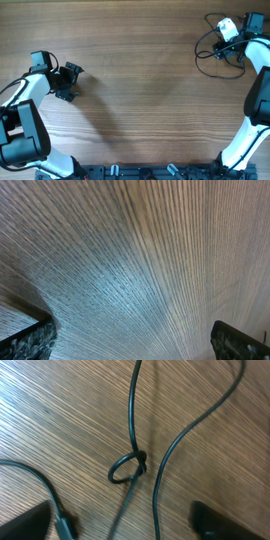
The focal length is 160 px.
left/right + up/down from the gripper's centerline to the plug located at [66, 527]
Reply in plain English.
Needs 4.4 centimeters left and 3.3 centimeters down to point at the plug located at [66, 527].

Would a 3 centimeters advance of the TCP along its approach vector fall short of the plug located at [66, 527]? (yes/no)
no

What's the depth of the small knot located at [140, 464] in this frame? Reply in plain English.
The small knot located at [140, 464] sits about 12.9 centimeters away.

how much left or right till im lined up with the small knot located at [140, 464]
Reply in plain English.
About 1.2 centimeters right.

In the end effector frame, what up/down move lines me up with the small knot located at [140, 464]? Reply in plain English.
Just 0.7 centimeters up.

